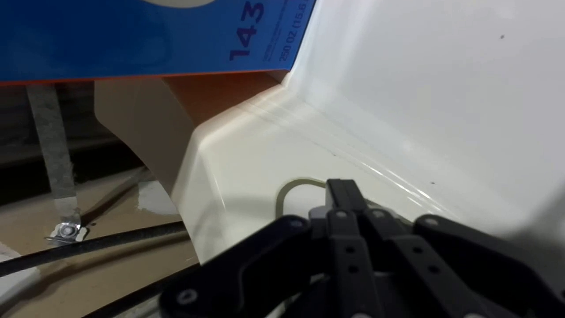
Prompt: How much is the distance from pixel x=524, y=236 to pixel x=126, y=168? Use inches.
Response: about 28.8 in

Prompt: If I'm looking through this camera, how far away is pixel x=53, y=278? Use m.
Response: about 0.507 m

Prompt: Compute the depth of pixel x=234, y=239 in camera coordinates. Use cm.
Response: about 21.1 cm

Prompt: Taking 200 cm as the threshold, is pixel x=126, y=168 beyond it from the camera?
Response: no

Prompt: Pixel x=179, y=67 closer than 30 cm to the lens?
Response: yes

